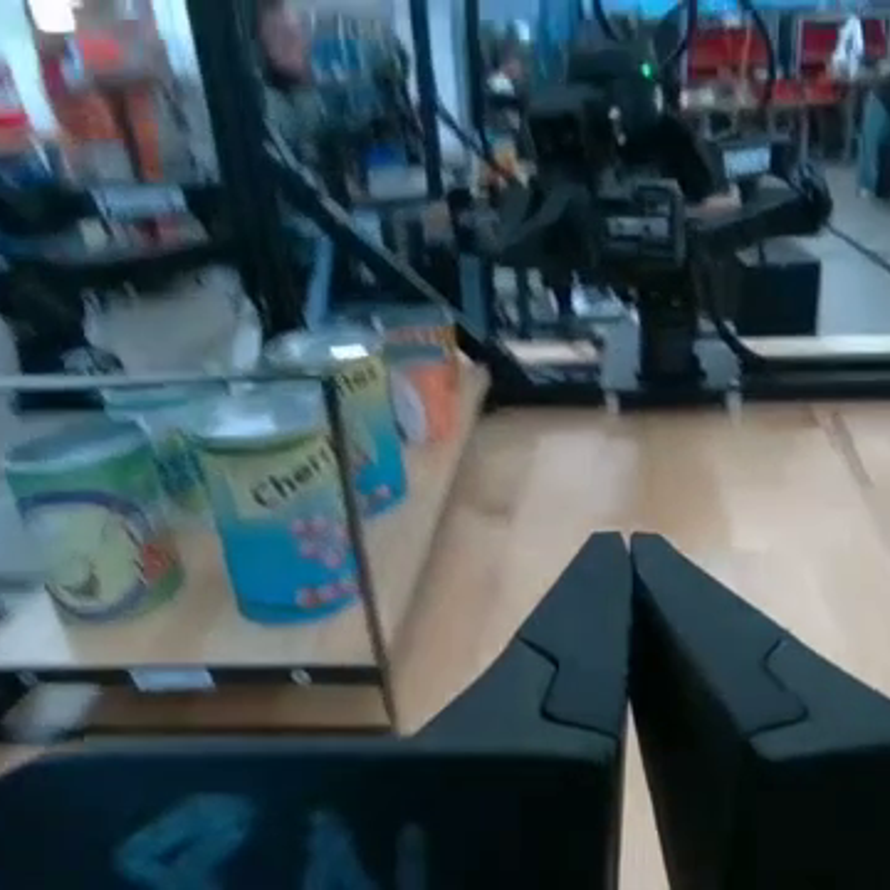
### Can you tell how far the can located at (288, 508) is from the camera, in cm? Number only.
35.6

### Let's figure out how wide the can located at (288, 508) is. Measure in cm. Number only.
5.7

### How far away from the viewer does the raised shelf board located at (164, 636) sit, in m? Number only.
0.378

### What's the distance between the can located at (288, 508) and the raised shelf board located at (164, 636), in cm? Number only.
9.4

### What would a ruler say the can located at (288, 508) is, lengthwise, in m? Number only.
0.112

